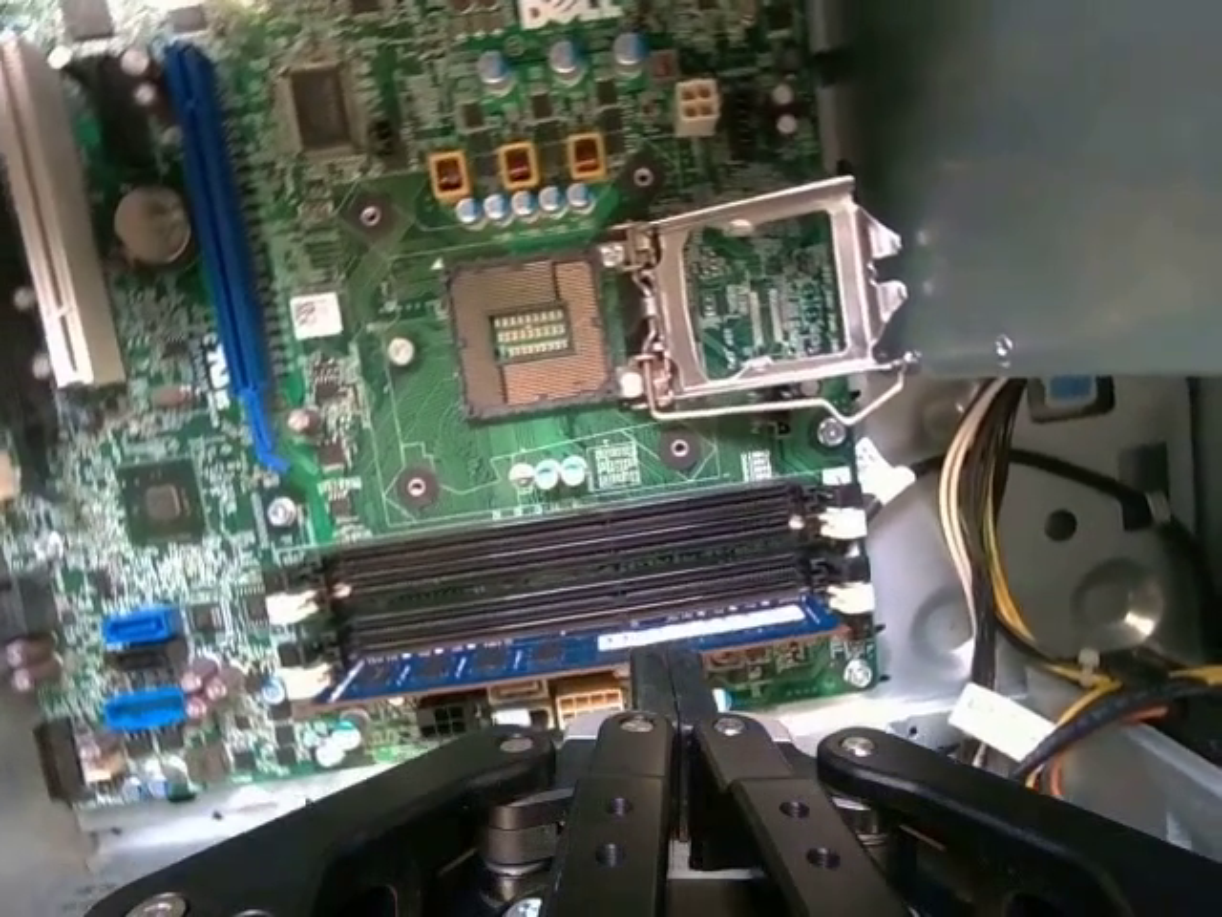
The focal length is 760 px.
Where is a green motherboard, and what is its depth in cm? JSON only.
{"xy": [401, 411], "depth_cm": 21.1}
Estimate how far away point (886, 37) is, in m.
0.179
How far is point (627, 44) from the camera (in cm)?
19.3
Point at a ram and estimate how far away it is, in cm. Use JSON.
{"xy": [573, 656], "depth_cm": 19.2}
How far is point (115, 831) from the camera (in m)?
0.233
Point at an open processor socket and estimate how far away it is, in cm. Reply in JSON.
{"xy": [526, 335], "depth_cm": 20.9}
